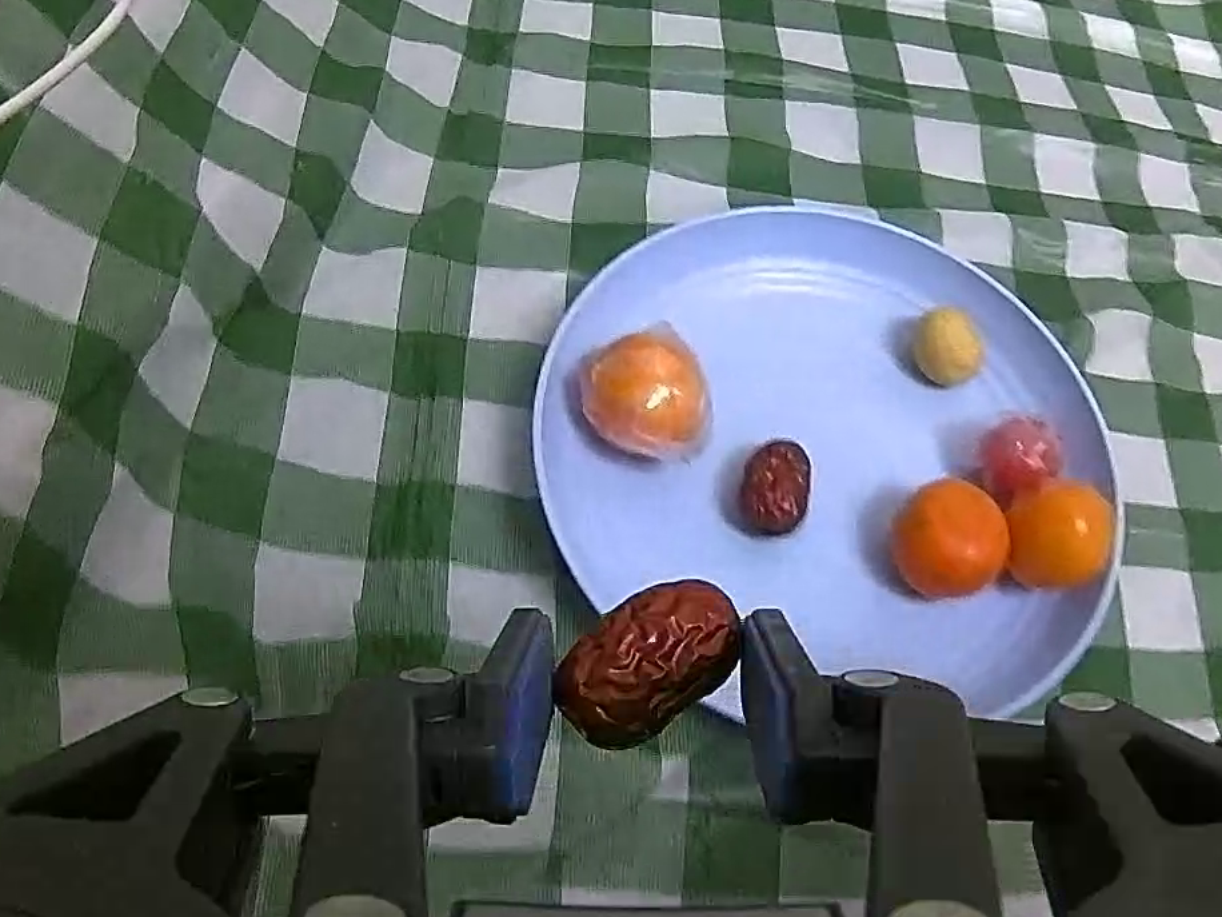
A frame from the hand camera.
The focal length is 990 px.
**Question:** If I'm facing the camera, should I look to my left or right of the smaller date located at 775,486 to find the wrapped red fruit located at 1021,453?
(A) right
(B) left
**Answer:** (B)

**Question:** If the wrapped red fruit located at 1021,453 were moved slightly leftward in the frame, would it get farther from the wrinkled red date located at 649,662 in the image?
(A) yes
(B) no
**Answer:** (B)

**Question:** Which piece, left or right, would the small pale fruit located at 945,345 land in if the picture were sliced top to bottom at a point between the small pale fruit located at 945,345 and the wrapped orange located at 645,391?
(A) left
(B) right
**Answer:** (B)

**Question:** To bring the camera into contact with one of the wrapped red fruit located at 1021,453 or the wrinkled red date located at 649,662, which needs less travel?
(A) the wrinkled red date
(B) the wrapped red fruit
**Answer:** (A)

**Question:** Suppose a cable pulls the small pale fruit located at 945,345 and the wrinkled red date located at 649,662 toward the lens at the same speed. Does the wrinkled red date located at 649,662 arrive first?
(A) no
(B) yes
**Answer:** (B)

